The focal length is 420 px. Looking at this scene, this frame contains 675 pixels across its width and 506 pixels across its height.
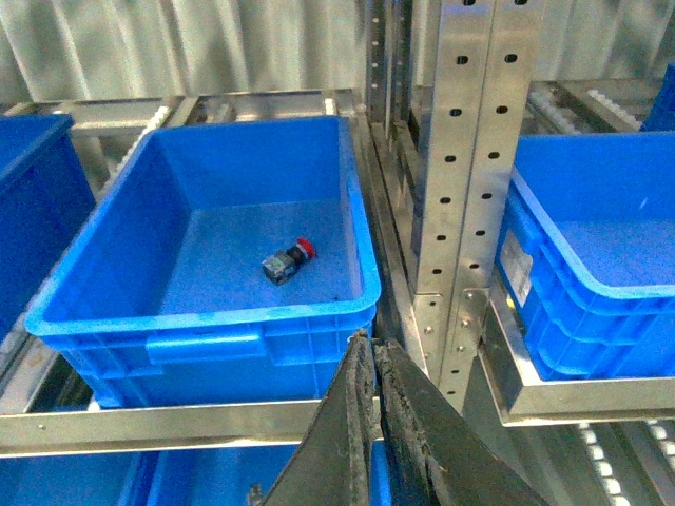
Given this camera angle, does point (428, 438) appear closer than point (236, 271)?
Yes

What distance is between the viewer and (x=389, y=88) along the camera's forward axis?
3.554ft

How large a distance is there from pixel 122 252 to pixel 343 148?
13.42 inches

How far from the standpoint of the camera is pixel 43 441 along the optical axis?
0.502 metres

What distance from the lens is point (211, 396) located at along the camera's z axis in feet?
1.536

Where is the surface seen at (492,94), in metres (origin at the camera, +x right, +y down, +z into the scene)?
(0.148, -0.157, 0.400)

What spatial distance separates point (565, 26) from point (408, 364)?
132.5cm

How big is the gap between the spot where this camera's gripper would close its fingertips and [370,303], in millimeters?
282

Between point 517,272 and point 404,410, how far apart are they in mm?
509

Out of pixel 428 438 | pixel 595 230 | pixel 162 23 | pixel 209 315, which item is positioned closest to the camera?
pixel 428 438

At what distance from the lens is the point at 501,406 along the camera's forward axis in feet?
1.801

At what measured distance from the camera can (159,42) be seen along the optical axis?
1095 millimetres

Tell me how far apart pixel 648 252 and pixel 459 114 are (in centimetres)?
46.0

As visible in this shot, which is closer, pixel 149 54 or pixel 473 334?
pixel 473 334

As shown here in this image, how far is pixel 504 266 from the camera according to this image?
563 millimetres

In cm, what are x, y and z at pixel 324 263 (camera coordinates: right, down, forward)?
(-2.1, 0.8, 66.0)

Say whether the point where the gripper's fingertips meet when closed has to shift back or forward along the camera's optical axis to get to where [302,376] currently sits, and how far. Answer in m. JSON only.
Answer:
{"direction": "forward", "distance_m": 0.347}

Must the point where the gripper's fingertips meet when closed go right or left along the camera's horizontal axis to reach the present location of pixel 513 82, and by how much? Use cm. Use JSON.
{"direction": "right", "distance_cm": 15.9}

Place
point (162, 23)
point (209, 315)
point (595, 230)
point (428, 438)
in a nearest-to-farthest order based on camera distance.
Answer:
point (428, 438) < point (209, 315) < point (595, 230) < point (162, 23)

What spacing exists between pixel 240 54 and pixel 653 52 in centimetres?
111.7

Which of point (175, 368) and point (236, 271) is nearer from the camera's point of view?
point (175, 368)

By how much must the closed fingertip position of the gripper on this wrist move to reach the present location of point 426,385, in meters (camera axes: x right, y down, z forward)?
(0.009, 0.002, -0.021)

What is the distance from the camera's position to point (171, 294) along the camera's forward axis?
0.628 metres

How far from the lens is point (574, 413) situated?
1.716 ft

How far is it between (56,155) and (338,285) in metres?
0.534

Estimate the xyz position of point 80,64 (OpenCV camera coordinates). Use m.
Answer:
(-0.691, -0.520, 1.116)

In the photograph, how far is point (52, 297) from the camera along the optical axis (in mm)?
404
